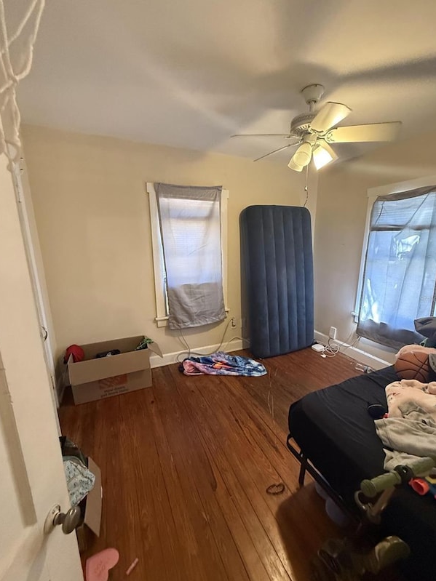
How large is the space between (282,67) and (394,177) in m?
1.76

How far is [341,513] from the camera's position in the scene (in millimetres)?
1228

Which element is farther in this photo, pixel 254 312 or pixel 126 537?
pixel 254 312

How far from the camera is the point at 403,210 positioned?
244cm

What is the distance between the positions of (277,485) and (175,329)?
6.01 ft

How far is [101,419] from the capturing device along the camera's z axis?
6.75ft

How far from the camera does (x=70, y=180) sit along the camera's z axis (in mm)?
2341

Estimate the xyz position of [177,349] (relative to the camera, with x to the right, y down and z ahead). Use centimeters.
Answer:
(-48, 72, 301)

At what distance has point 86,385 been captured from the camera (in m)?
2.25

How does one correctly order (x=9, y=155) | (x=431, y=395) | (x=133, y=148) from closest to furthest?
(x=9, y=155) → (x=431, y=395) → (x=133, y=148)

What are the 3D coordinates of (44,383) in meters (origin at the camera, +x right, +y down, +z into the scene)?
(-0.40, 0.22, 0.58)

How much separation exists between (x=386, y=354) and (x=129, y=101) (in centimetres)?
332

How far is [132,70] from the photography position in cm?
154

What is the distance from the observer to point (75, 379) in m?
2.13

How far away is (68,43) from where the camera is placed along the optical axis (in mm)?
1351

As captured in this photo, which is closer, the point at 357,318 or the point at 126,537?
the point at 126,537

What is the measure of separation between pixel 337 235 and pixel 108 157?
272cm

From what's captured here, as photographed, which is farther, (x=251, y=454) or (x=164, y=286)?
(x=164, y=286)

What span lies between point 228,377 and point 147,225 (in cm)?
183

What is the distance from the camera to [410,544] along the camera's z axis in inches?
31.3

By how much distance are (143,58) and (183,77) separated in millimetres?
254

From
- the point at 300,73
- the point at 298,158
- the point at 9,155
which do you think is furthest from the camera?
the point at 298,158

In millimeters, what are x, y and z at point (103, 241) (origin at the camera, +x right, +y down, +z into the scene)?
(-1121, -472, 2510)
